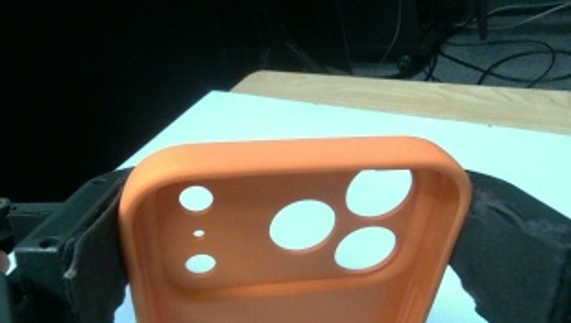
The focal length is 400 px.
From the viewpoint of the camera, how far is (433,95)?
48.7 cm

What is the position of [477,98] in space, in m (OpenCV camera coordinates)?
(0.209, -0.069, 0.461)

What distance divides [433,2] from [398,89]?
4.426 feet

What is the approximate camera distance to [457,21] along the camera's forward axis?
73.19 inches

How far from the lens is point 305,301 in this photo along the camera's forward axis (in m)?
0.097

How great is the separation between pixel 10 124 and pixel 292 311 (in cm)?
103.4

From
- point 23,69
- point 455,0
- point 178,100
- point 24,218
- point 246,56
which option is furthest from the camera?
point 455,0

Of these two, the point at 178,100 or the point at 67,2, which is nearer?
the point at 67,2

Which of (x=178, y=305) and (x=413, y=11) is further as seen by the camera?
(x=413, y=11)

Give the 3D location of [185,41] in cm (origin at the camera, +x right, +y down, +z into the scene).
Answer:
(-32.9, -39.4, 130.2)

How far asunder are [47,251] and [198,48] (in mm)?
1381

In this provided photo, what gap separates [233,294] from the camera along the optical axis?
94 mm

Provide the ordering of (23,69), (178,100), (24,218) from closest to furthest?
1. (24,218)
2. (23,69)
3. (178,100)

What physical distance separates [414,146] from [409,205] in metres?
0.018

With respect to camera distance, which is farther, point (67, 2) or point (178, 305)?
point (67, 2)

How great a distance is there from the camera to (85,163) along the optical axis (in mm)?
1073

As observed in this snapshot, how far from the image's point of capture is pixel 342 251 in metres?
0.321

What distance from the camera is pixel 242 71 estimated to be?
5.091ft

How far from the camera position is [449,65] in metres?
1.669

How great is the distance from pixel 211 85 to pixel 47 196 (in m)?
0.681

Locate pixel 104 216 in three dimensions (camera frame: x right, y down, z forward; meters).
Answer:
(-0.034, 0.010, 0.072)

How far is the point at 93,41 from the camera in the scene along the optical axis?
1038mm

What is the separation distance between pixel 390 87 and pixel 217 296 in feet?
1.559
